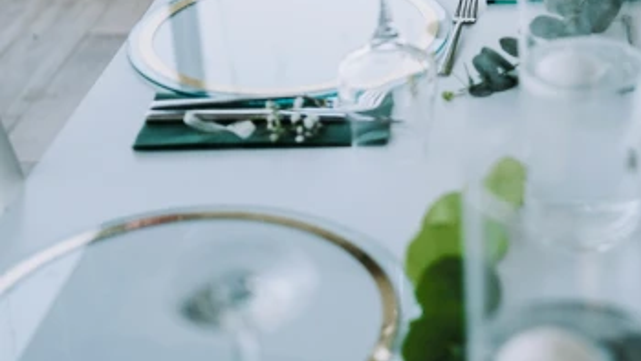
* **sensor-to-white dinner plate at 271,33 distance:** 179 cm
